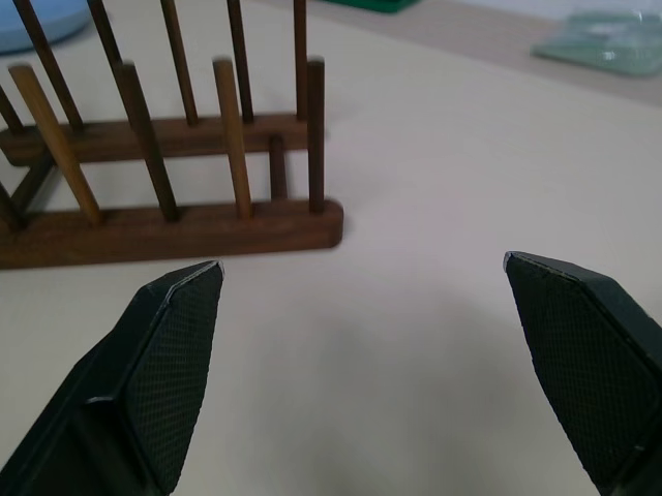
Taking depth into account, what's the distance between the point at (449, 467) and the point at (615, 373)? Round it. 0.07 meters or so.
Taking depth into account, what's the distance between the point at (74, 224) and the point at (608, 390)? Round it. 0.22 meters or so.
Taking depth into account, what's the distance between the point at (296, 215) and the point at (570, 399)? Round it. 0.15 meters or so.
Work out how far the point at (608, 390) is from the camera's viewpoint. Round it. It's about 0.07 meters away.
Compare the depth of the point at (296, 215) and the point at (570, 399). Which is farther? The point at (296, 215) is deeper.
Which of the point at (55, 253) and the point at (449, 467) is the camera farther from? The point at (55, 253) is the more distant one.
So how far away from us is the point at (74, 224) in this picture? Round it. The depth is 0.20 meters.
